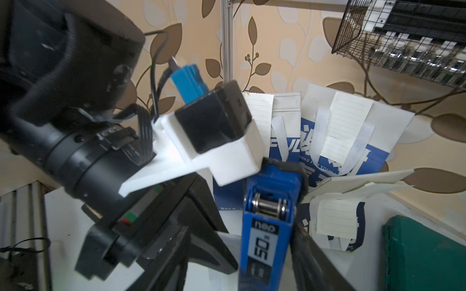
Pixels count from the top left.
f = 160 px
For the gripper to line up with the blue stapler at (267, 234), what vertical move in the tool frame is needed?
Up by 8 millimeters
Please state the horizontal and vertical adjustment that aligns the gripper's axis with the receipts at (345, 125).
Right by 236 millimeters, down by 41 millimeters
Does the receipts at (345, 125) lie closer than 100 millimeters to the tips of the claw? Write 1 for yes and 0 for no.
0
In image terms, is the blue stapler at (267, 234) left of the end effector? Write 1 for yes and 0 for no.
0
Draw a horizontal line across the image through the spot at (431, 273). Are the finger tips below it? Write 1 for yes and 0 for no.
0
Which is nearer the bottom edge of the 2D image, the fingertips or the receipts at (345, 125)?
The fingertips
